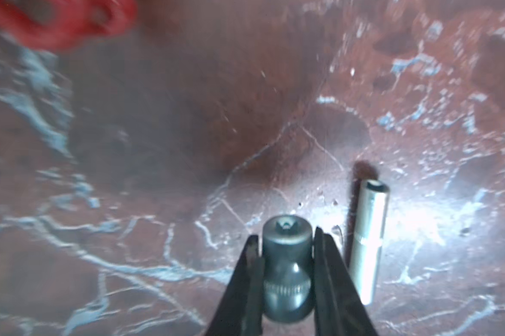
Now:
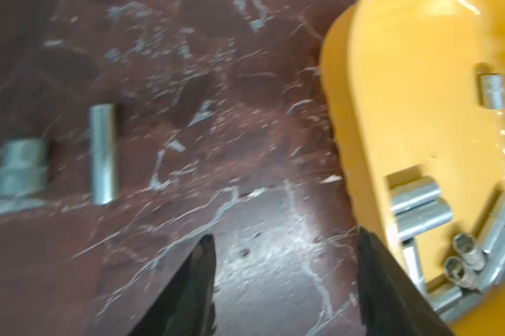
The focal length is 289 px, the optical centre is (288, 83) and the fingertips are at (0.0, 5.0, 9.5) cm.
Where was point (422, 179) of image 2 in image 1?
out of view
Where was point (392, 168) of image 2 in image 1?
out of view
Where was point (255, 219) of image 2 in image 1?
out of view
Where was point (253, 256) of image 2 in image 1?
out of view
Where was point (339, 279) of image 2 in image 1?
out of view
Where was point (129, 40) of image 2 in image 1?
[408, 104]
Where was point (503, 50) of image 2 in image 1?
out of view
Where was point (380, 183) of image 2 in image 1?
out of view
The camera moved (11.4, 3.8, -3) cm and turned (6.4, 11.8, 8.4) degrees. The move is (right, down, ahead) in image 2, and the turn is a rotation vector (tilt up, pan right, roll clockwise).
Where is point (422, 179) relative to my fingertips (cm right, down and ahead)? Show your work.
Match in image 1: out of view, so can't triangulate
Depth by eye ≈ 19.8 cm
Right of the camera ≈ 9.2 cm
Down from the camera ≈ 6.2 cm
Offset = (right, down, depth) − fingertips = (9.2, 6.2, 19.8) − (0.0, 5.0, 9.5) = (9.2, 1.2, 10.3) cm
Is that point where the fingertips would close? no
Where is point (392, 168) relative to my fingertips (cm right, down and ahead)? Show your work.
Match in image 1: out of view, so can't triangulate
Depth by eye ≈ 20.1 cm
Right of the camera ≈ 7.2 cm
Down from the camera ≈ 5.5 cm
Offset = (right, down, depth) − fingertips = (7.2, 5.5, 20.1) − (0.0, 5.0, 9.5) = (7.2, 0.5, 10.6) cm
Is that point where the fingertips would close? no
